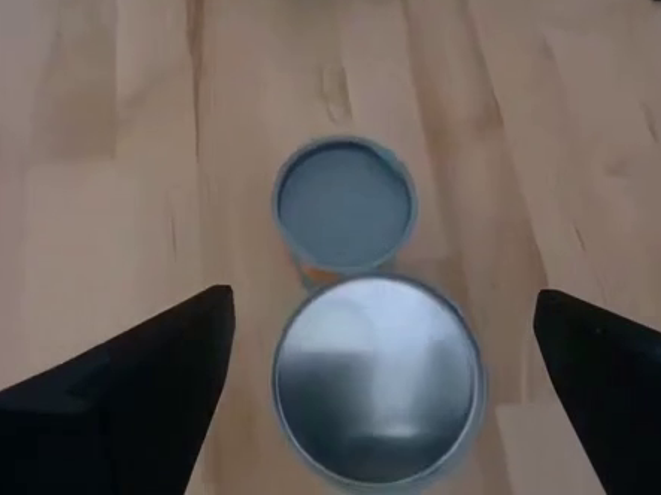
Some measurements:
> Right or left: which way to slide the gripper toward the can at <343, 188>?
left
> how far forward must the claw go to be level with the can at <343, 188>
11.6cm
